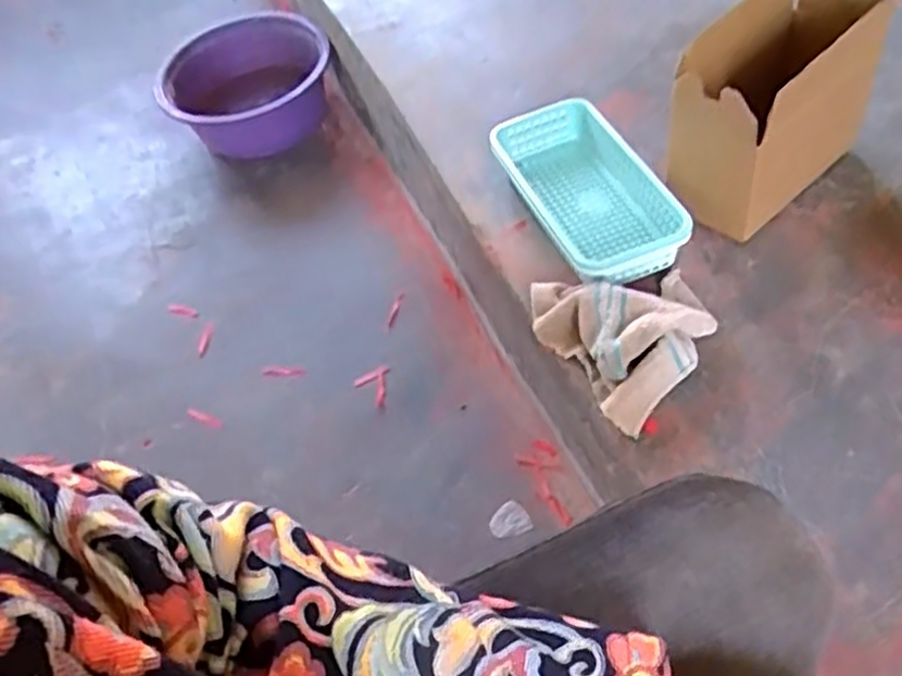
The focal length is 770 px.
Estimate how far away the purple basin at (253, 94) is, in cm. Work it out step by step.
Edge pixels: (154, 86), (324, 86)
Real span ≈ 27.7 cm
Span in pixels = 324 - 154 = 170 px
Depth = focal length · real span / span in pixels = 770 · 27.7 / 170 = 125.5 cm
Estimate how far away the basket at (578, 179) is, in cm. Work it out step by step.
Edge pixels: (526, 113), (655, 274)
Real span ≈ 22.6 cm
Span in pixels = √((655 - 526)² + (274 - 113)²) = 206 px
Depth = focal length · real span / span in pixels = 770 · 22.6 / 206 = 84.5 cm
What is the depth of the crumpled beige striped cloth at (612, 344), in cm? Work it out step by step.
Edge pixels: (532, 283), (650, 417)
Real span ≈ 17.3 cm
Span in pixels = √((650 - 532)² + (417 - 283)²) = 179 px
Depth = focal length · real span / span in pixels = 770 · 17.3 / 179 = 74.4 cm
